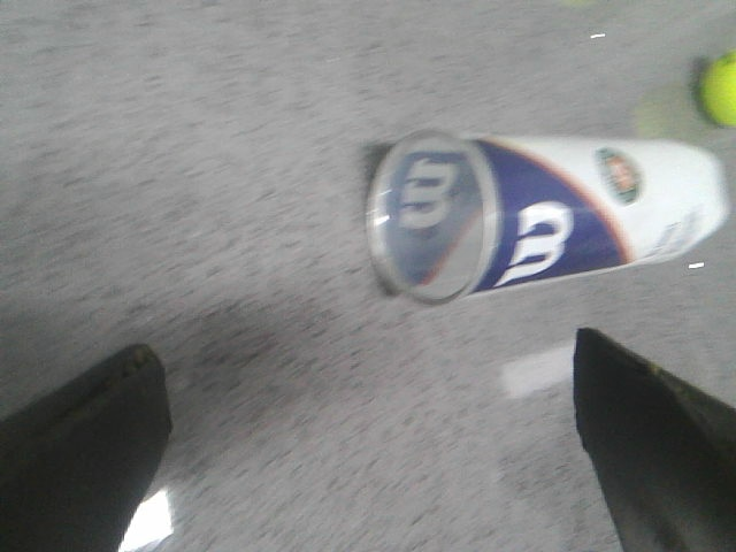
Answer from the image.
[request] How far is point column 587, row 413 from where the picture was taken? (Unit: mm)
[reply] 98 millimetres
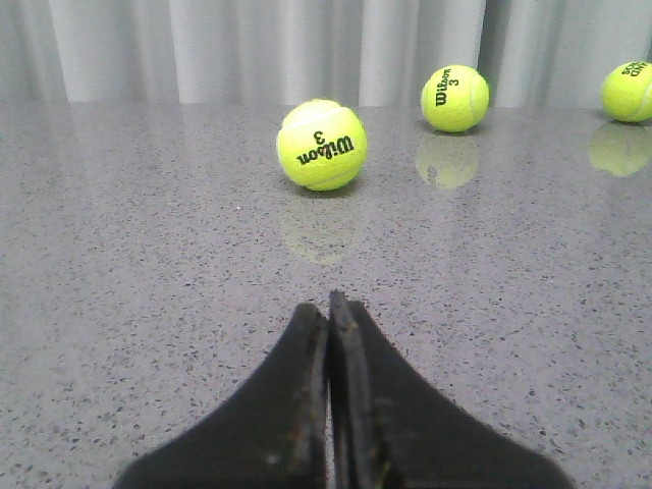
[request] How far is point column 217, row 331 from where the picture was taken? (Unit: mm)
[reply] 235 millimetres
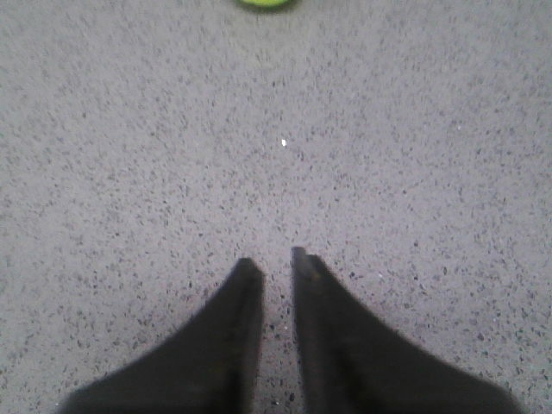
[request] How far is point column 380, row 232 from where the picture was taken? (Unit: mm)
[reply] 238 millimetres
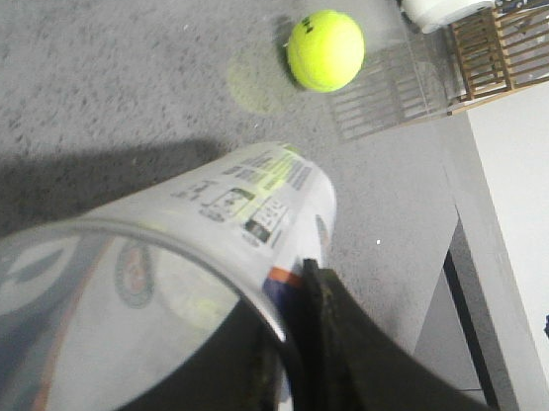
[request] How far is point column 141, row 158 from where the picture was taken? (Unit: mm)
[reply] 249 millimetres
